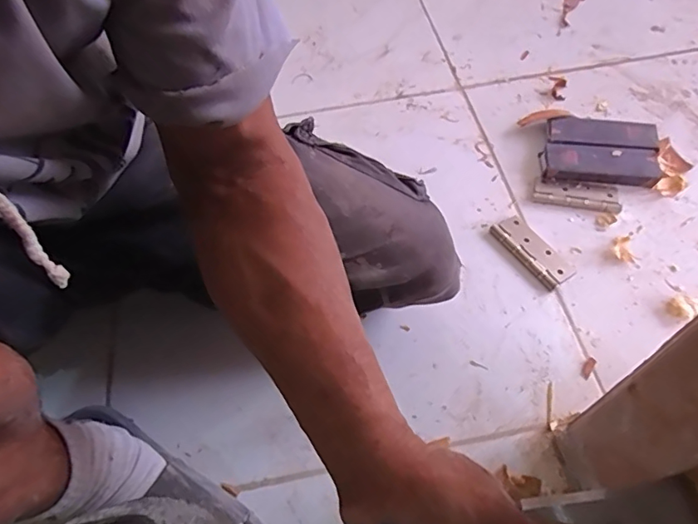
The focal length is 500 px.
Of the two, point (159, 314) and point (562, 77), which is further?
point (562, 77)

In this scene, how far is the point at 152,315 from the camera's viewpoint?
575 mm

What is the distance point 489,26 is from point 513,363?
616mm

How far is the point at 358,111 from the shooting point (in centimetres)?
75.2

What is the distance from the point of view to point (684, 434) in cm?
29.3

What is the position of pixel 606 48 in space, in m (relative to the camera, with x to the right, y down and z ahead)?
(0.413, -0.342, 0.805)

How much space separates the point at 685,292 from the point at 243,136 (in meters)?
0.52

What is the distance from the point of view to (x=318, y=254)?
1.037 feet

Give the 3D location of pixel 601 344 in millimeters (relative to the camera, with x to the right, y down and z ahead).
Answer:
(269, 88, 532)

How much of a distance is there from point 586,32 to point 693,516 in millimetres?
767

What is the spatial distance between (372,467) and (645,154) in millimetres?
579

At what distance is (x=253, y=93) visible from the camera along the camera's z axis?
0.28 metres

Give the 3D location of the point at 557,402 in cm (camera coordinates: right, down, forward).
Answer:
(20.9, 14.1, 49.9)

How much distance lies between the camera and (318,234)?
323 mm

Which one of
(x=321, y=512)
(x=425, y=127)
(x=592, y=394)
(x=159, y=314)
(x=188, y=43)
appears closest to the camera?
(x=188, y=43)

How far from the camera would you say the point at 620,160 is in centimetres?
64.7

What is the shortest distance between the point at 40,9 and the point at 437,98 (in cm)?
63.2

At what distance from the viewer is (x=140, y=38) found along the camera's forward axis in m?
0.24

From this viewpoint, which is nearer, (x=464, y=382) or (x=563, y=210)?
(x=464, y=382)

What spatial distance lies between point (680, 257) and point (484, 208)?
0.759ft

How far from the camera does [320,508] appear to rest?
455 millimetres

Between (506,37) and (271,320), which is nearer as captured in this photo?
(271,320)

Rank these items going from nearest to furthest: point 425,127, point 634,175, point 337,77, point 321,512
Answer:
point 321,512, point 634,175, point 425,127, point 337,77
